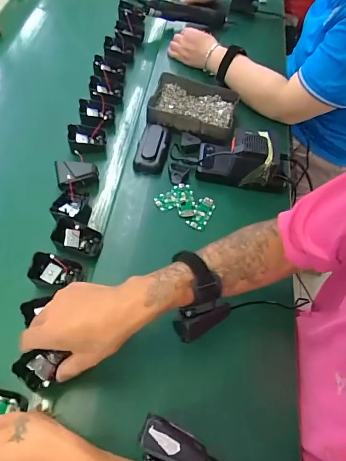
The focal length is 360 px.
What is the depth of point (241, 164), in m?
0.58
